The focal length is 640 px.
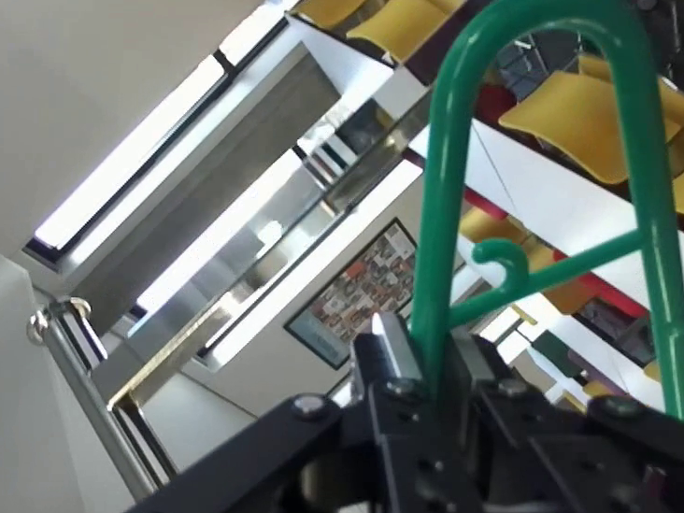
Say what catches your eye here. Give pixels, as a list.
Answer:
- hanger (443, 178)

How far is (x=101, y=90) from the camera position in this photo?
141.22 inches

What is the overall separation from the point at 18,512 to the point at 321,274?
3.641 metres

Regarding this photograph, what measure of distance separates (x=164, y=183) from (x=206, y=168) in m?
0.283

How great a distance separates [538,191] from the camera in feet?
8.044

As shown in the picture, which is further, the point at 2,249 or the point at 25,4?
the point at 2,249

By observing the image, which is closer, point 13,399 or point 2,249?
point 13,399

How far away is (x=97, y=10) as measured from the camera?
3403 mm

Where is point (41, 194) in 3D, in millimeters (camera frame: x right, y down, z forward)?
(-1751, -360, 3620)

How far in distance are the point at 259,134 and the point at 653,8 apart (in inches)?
91.87

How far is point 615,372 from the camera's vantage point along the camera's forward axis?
12.864 ft

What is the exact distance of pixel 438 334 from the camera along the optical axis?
6.19 inches

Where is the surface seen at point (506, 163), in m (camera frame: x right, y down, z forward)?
(0.623, -0.354, 2.508)

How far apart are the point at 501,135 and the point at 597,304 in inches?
72.43

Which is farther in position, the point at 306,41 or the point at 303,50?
the point at 303,50

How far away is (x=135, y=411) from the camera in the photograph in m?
0.333

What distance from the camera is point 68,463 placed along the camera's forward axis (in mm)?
1894

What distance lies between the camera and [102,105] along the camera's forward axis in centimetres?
362.1
